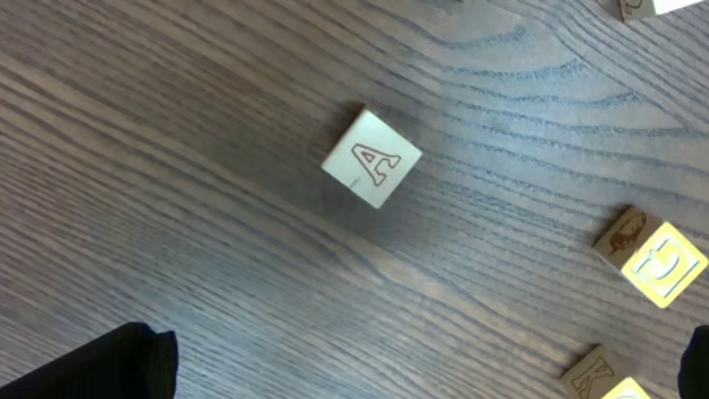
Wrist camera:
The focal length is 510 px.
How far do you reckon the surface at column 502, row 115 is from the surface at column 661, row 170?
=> 8 centimeters
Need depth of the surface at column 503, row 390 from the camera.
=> 26 centimeters
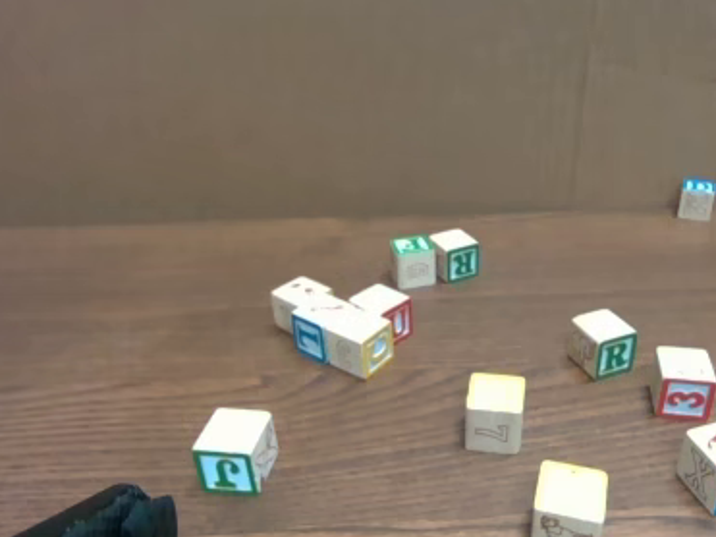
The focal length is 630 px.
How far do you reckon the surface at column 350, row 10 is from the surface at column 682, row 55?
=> 30 centimeters
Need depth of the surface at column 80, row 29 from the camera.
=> 61 centimeters
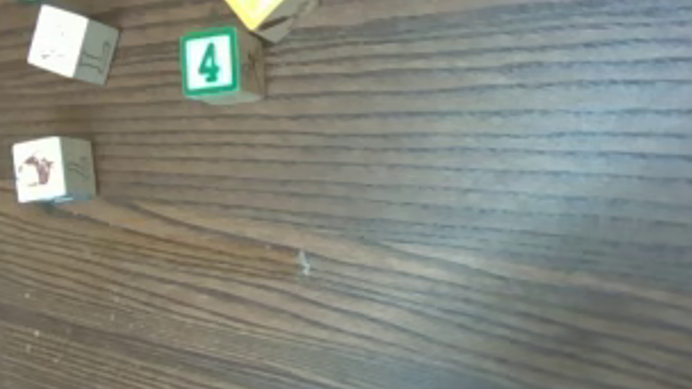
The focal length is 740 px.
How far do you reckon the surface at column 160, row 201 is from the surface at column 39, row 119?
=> 9 centimeters
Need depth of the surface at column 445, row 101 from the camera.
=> 34 centimeters
